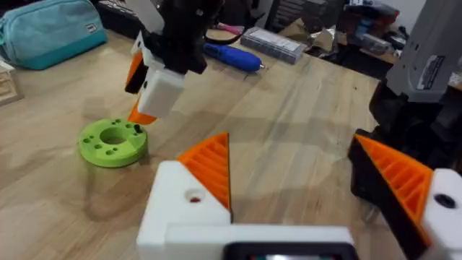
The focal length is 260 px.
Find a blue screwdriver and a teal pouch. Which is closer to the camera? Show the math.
Blue screwdriver: pixel (229, 55), depth ≈ 66.5 cm
Teal pouch: pixel (52, 29), depth ≈ 50.0 cm
Compare the depths: 50.0 < 66.5
Closer: teal pouch
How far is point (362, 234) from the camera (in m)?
0.349
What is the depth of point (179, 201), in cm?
13.6
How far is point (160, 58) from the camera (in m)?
0.284
